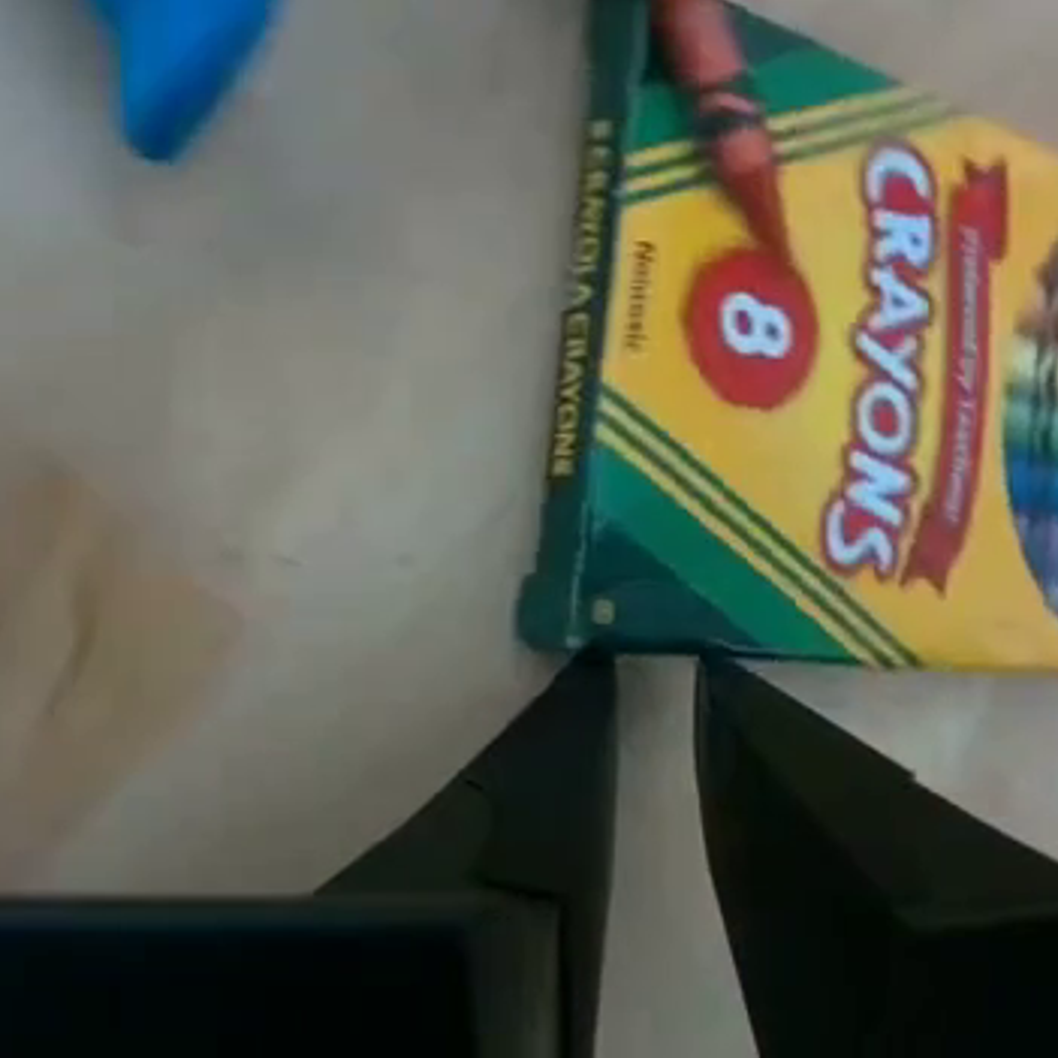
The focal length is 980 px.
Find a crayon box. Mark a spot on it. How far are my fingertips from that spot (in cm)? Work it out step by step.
Where the fingertips would meet: pixel (653, 695), depth ≈ 11.0 cm
Crayon box: pixel (860, 366), depth ≈ 10.8 cm
Forward = object depth - fingertip depth = 10.8 - 11.0 = -0.2 cm
Right of the fingertips ≈ 2.3 cm
Down from the fingertips ≈ -3.7 cm
Total distance = sqrt(forward^2 + right^2 + down^2) = sqrt((-0.2)^2 + 2.3^2 + (-3.7)^2) = 4.4 cm
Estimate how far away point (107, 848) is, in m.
0.077
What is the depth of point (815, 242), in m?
0.106
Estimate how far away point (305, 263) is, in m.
0.085
